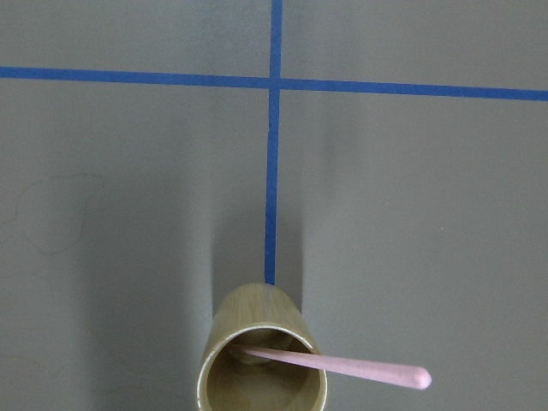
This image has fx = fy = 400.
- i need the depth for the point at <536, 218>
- Maybe 387 millimeters.
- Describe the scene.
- A tan cup is near the bottom of the view, with a pink stick poking out of it. Behind it is a plain grey surface marked with two crossing blue lines.
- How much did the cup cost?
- The photo can't show what the cup cost.
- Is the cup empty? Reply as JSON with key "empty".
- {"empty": false}
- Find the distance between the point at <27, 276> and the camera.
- I'd estimate 355 millimeters.
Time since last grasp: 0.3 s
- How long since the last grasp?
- 0.3 s
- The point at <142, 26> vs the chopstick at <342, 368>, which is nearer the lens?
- It's the chopstick at <342, 368>.
